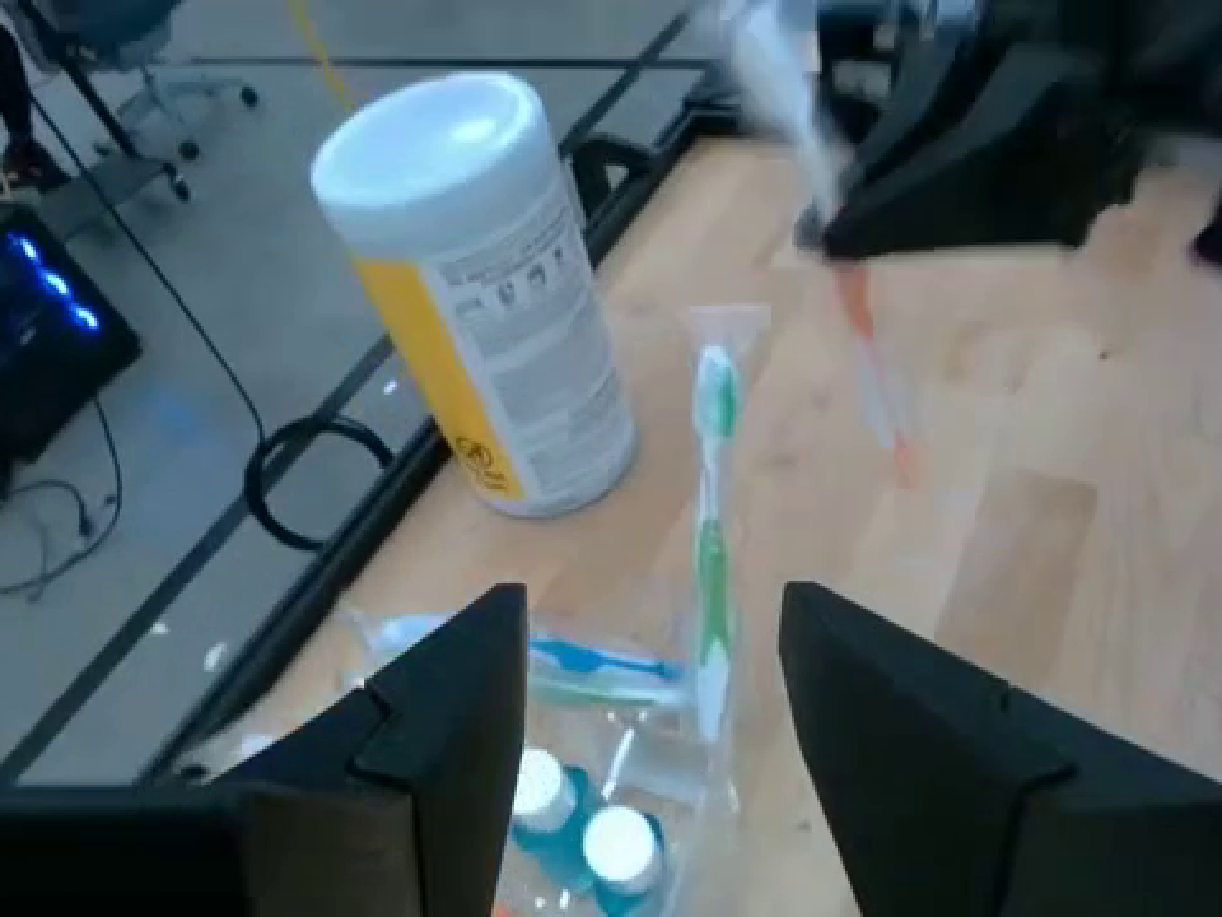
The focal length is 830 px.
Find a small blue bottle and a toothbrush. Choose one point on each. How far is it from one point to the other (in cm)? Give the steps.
Small blue bottle: at (622, 831), depth ~ 26.2 cm
Toothbrush: at (716, 390), depth ~ 27.6 cm
Difference in the image plane ~ 14.5 cm
Depth difference = 27.6 - 26.2 = 1.4 cm
Straight-line distance = sqrt(difference in the image plane**2 + depth difference**2) = sqrt(14.5**2 + 1.4**2) = 14.6 cm
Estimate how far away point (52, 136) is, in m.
3.165
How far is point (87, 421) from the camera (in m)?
2.228
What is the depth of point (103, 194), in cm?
287.3
